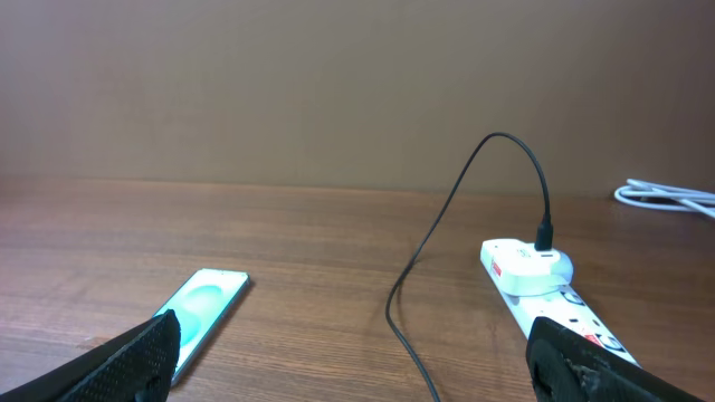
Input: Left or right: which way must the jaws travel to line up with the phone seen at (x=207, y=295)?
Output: Left.
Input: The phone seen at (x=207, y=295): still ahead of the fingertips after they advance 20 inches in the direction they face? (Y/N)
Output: N.
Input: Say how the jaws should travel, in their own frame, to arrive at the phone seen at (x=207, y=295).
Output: Left 6.2 inches; down 7.1 inches; forward 9.2 inches.
